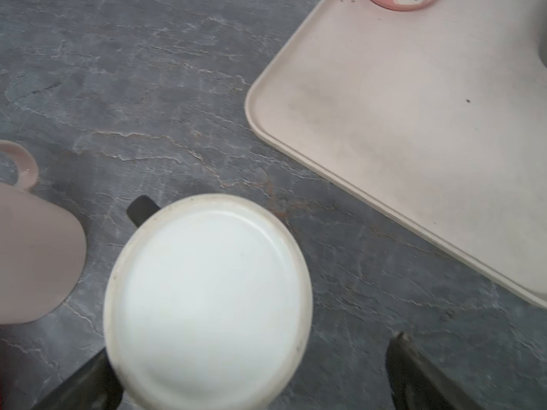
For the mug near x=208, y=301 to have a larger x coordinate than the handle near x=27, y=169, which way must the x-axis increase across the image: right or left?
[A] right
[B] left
A

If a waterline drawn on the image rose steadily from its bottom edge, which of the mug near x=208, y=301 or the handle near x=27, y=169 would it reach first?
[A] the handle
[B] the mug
B

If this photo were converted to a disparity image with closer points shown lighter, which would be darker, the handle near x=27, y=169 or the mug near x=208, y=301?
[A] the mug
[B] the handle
B

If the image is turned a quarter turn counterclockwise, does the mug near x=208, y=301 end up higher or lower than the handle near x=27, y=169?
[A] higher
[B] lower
A

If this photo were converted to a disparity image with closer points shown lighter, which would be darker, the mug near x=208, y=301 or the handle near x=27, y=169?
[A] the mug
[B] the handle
B

